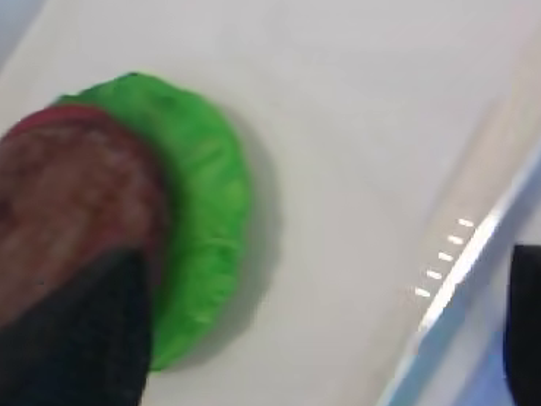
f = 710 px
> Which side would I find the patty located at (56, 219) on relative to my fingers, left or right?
left
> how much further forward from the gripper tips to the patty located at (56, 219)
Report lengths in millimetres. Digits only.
136
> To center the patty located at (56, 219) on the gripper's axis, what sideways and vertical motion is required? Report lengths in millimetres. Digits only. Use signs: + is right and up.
[-101, -57]
